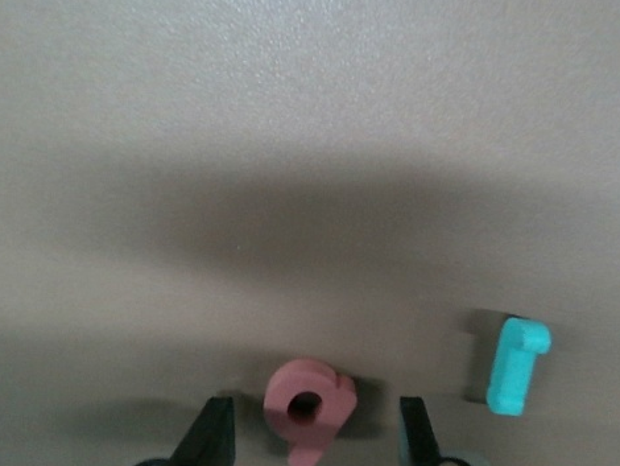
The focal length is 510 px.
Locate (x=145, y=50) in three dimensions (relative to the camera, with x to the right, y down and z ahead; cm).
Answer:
(-4.3, -4.8, 13.8)

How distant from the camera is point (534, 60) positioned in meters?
0.137

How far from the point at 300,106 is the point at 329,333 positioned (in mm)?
68

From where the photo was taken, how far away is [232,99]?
0.141 meters

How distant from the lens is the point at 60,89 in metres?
0.141

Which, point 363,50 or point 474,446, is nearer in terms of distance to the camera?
point 363,50

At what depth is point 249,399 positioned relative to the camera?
0.528 ft

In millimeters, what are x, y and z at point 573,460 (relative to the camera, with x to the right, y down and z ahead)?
(89, 77, 166)

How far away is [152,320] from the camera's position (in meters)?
0.155

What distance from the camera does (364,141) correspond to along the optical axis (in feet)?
0.468

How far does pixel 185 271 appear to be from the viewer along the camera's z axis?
5.97 inches

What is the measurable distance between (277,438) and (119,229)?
8.1 centimetres

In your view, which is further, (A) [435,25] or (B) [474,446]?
(B) [474,446]

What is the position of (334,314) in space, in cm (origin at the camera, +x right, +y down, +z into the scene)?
(0.8, 2.5, 15.4)

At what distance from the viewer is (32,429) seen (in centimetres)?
16.4

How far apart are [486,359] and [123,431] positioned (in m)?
0.116

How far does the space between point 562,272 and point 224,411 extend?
0.110 m

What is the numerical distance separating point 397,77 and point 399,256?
0.168 feet

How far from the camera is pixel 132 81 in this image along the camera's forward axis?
140 millimetres

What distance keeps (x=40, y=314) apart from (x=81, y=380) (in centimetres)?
2.3

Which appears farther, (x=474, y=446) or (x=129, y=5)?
(x=474, y=446)
